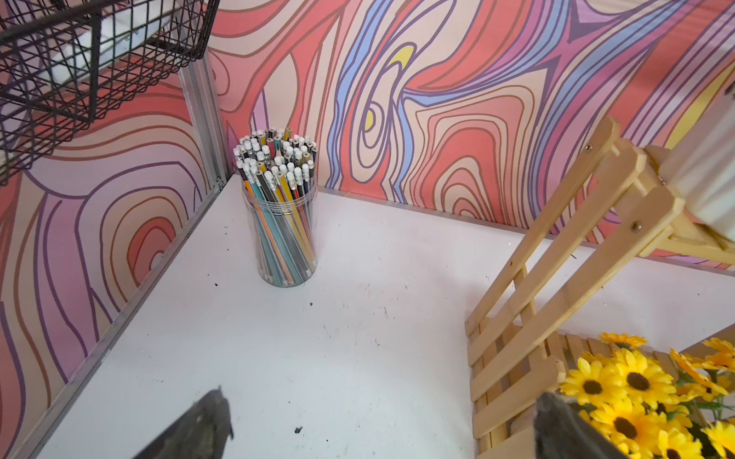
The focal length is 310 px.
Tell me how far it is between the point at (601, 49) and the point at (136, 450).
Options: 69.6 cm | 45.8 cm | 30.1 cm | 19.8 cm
69.6 cm
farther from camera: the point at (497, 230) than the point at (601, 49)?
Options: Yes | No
Yes
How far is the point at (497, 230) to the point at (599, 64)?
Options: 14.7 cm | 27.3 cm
27.3 cm
